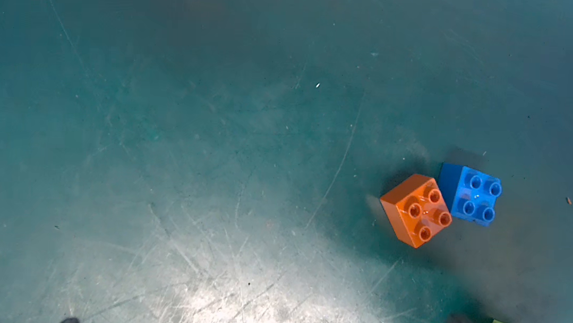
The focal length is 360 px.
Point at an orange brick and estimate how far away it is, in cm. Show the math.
Pixel: (419, 215)
Opposite edges: (391, 223), (443, 198)
Size in the image = sqrt((443 - 391)^2 + (223 - 198)^2) = 58 px
Actual size: about 3.5 cm
Depth = focal length * actual size / size in the image = 360 * 3.5 / 58 = 21.7 cm
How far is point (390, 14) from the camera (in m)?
0.236
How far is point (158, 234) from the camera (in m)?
0.207
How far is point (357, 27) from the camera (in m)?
0.231
